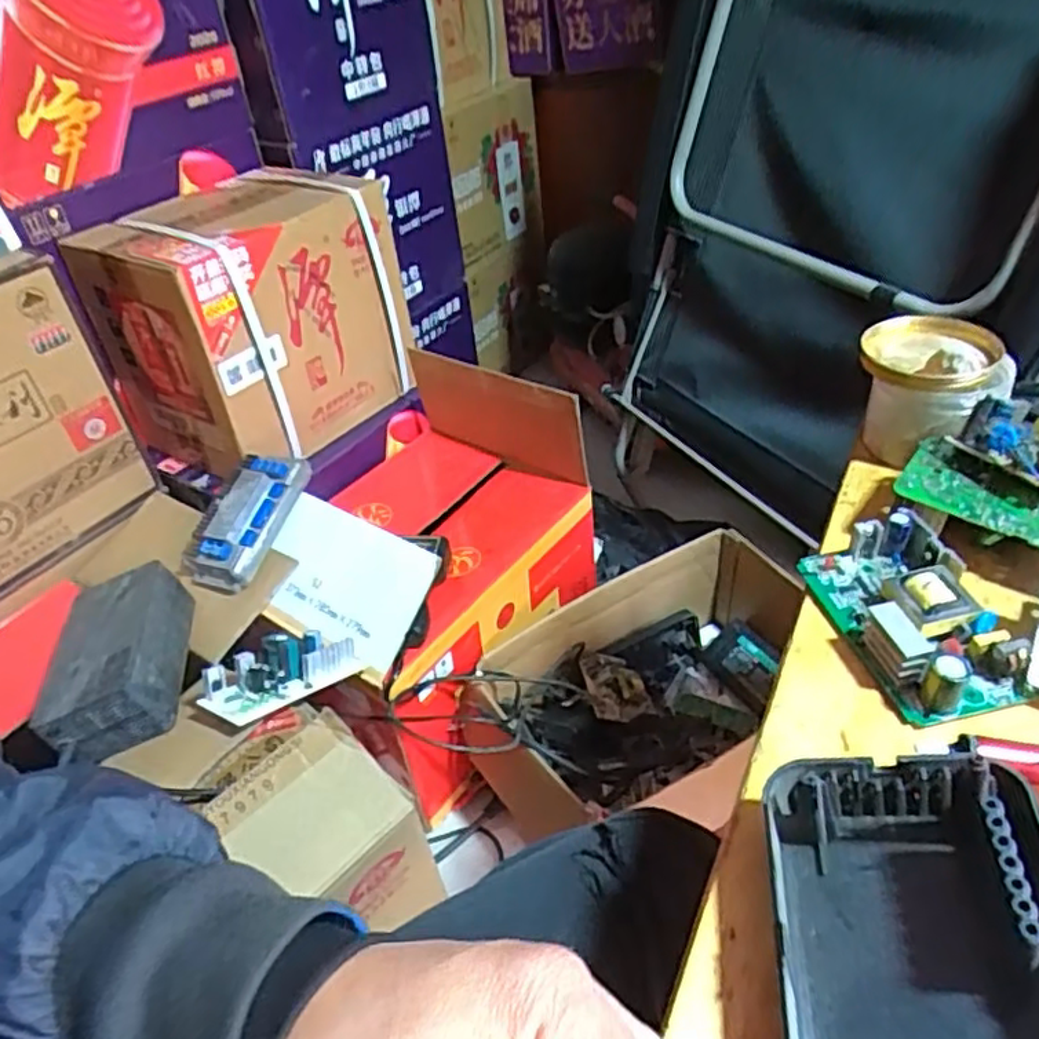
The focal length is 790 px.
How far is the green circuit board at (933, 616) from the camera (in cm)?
42.5
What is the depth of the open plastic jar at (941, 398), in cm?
54.4
